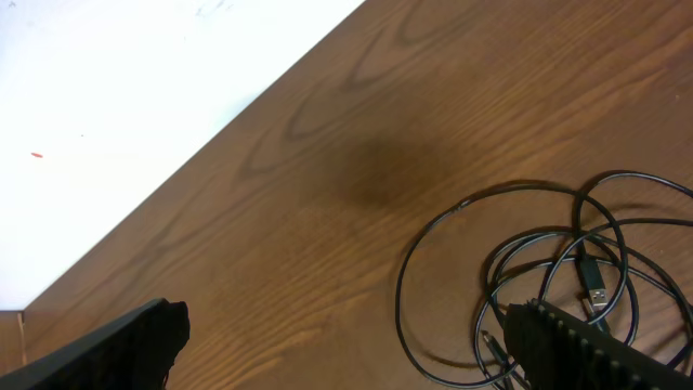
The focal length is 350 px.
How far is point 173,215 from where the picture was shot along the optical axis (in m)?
0.558

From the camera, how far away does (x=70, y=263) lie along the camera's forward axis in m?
0.619

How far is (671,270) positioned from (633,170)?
94mm

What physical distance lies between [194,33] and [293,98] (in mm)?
154

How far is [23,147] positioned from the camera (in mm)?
432

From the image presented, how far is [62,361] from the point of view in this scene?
2.37 inches

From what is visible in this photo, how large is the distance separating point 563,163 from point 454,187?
0.111 meters

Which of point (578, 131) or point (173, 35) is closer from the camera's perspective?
point (578, 131)

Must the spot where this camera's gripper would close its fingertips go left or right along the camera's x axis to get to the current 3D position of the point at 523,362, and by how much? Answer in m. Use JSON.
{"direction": "right", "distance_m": 0.044}

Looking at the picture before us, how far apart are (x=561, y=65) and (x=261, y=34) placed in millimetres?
376

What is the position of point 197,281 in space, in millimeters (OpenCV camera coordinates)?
(-217, 123, 502)

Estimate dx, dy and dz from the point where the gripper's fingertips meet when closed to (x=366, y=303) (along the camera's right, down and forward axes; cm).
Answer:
(2.0, 8.9, 30.2)

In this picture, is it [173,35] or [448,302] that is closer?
[448,302]

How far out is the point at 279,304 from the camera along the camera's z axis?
0.439 metres

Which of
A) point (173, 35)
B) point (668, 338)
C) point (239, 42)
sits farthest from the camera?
point (239, 42)

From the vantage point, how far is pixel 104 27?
38.2cm

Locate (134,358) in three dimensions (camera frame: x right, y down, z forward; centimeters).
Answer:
(-4.4, 3.3, 7.2)

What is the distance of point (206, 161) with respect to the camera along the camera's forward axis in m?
0.562

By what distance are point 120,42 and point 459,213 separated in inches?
16.99

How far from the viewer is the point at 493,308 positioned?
34.4 centimetres

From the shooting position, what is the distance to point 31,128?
0.421 m

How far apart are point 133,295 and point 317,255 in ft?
1.070

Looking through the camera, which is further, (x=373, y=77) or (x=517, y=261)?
(x=373, y=77)

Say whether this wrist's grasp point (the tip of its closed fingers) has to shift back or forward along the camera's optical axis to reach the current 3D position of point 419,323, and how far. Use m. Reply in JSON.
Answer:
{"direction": "forward", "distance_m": 0.274}

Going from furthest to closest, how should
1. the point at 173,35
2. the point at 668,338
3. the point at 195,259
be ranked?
the point at 195,259 → the point at 173,35 → the point at 668,338

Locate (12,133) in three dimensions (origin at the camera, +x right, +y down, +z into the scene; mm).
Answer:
(-401, -73, 415)

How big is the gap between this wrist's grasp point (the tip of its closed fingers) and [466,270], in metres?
0.300
